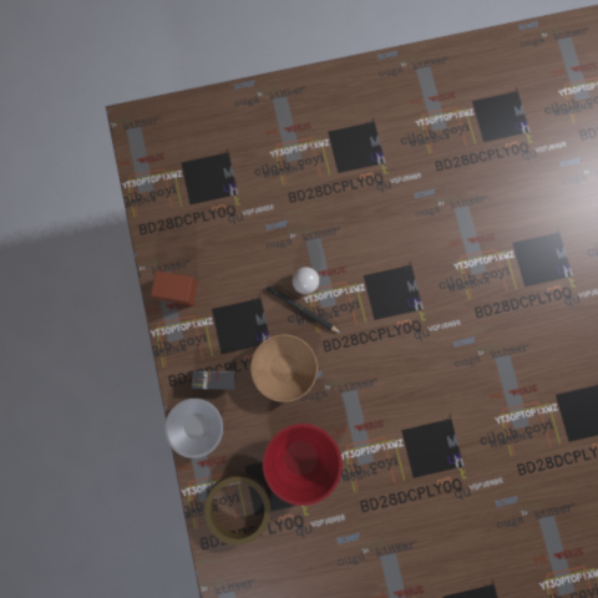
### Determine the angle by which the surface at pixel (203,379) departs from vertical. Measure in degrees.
90

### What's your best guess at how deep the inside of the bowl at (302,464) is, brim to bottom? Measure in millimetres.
45

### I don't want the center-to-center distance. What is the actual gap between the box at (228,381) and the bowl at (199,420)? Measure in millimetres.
14

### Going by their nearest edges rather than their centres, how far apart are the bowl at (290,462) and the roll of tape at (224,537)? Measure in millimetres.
22

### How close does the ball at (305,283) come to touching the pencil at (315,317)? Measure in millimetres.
16

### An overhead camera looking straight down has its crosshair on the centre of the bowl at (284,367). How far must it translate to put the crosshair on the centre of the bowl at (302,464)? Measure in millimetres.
133

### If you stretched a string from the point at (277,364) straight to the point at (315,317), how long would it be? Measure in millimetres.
91

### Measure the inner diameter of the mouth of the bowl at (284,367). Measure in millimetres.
92

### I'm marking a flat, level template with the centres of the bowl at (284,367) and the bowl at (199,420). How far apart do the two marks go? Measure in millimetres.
153

